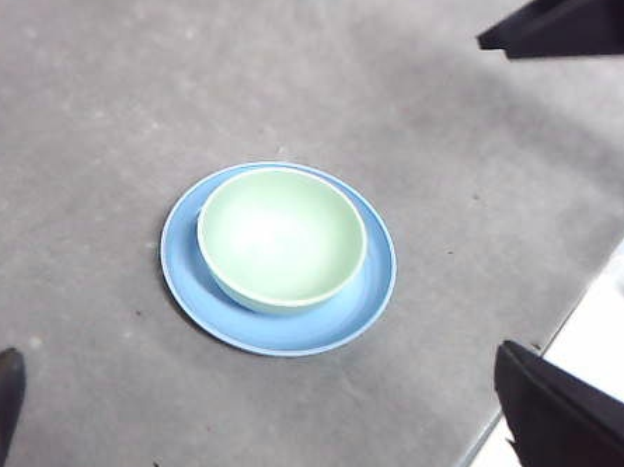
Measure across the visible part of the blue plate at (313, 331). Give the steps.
Physical size ≈ 19.7 cm
Opposite edges: (161, 259), (394, 259)
Apparent size = 394 - 161 = 233 px
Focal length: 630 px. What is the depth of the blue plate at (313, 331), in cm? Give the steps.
Distance from the camera = focal length × physical size / apparent size = 630 × 19.7 / 233 = 53.3 cm
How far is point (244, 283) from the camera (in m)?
0.517
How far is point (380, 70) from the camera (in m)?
0.740
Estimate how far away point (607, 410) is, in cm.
9.3
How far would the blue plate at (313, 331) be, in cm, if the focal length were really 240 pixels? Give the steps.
Distance from the camera = focal length × physical size / apparent size = 240 × 19.7 / 233 = 20.3 cm
